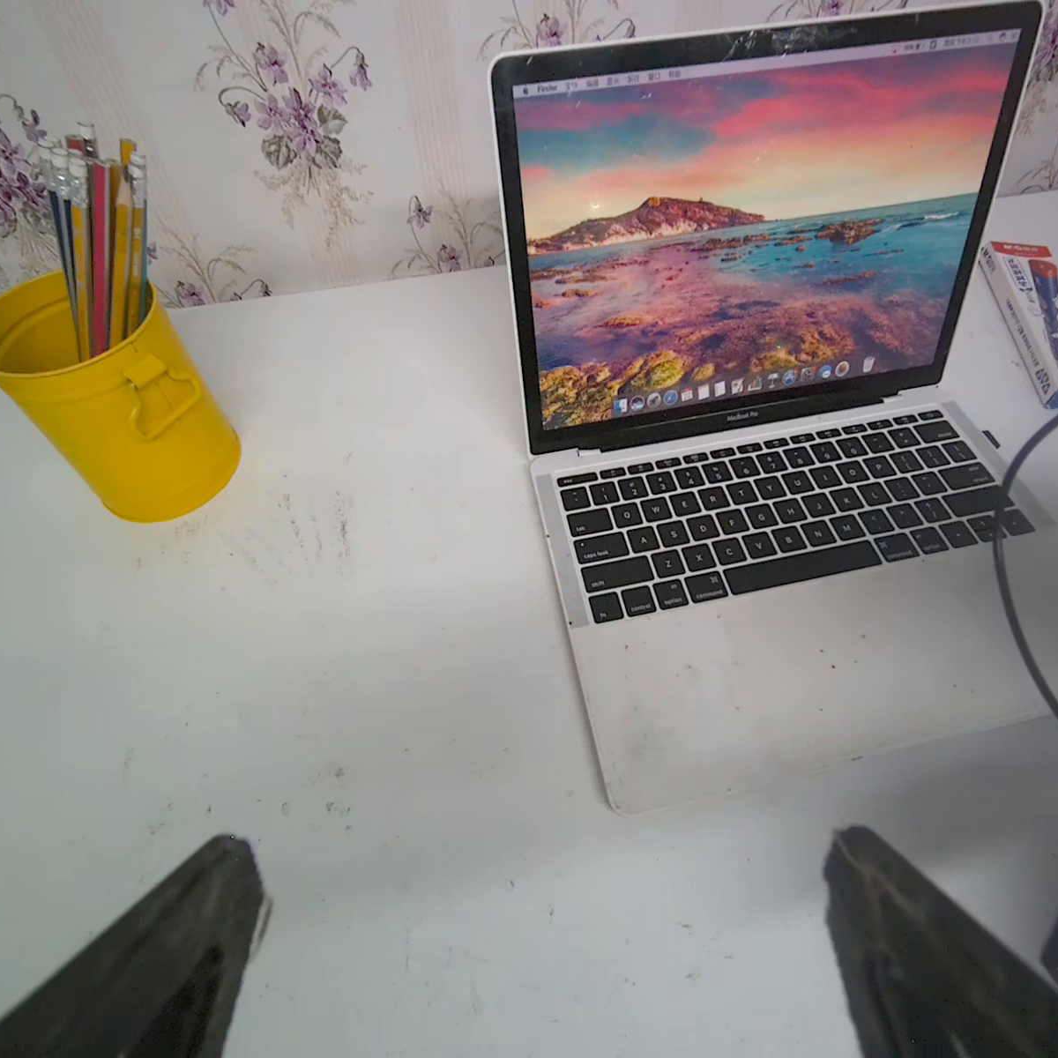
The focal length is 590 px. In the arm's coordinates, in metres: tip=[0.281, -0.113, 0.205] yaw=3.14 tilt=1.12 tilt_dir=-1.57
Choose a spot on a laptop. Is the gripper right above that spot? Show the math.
Laptop: at (751, 182)
Where the gripper would land: (549, 951)
Gap right in the picture ≈ 0.116 m
Gap up in the picture ≈ 0.324 m
Picture right, in the arm's axes = (cos(yaw), sin(yaw)) = (cos(3.14), sin(3.14)) = (-1.000, 0.002)
Picture up, in the arm's axes = (-sin(yaw), cos(yaw)) = (-0.002, -1.000)
Move = gap right · picture right + gap up · picture up = 0.116 · (-1.000, 0.002) + 0.324 · (-0.002, -1.000) = (-0.117, -0.324) m
Goal = tip + move = (0.281, -0.113) + (-0.117, -0.324) = (0.164, -0.437) m
Length of the move = √((-0.117)² + (-0.324)²) = 0.344 m
Lined up (within 0.02 m)? 0.344 ≥ 0.02, so no
